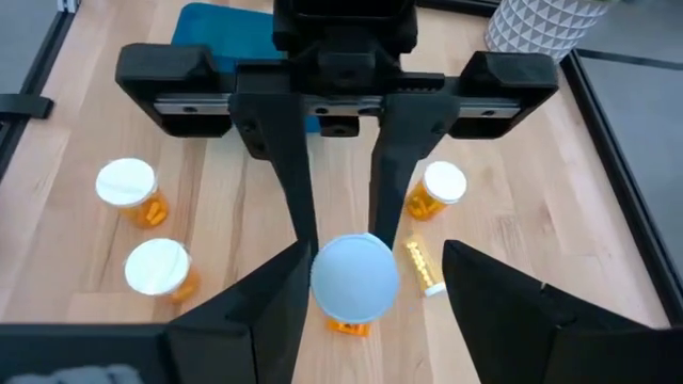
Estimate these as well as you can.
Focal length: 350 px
**please estimate depth for the spot at pixel (x=613, y=15)
Round it. Answer in a sentence.**
The estimated depth of the spot at pixel (x=613, y=15) from the camera is 222 cm.

**Given the spot at pixel (x=580, y=112) and the spot at pixel (x=382, y=38), return the one closer to the camera. Answer in a sentence.**
Between the spot at pixel (x=382, y=38) and the spot at pixel (x=580, y=112), the nearer to the camera turns out to be the spot at pixel (x=382, y=38).

**Determine whether the spot at pixel (x=173, y=303) or the spot at pixel (x=181, y=184) is closer to the camera. Answer in a sentence.**
For the spot at pixel (x=173, y=303) versus the spot at pixel (x=181, y=184), closer to the camera is the spot at pixel (x=173, y=303).

